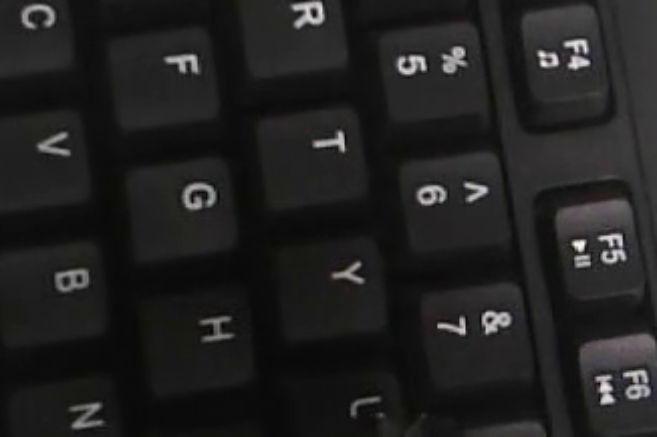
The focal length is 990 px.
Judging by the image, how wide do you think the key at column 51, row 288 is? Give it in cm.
About 1.4 cm.
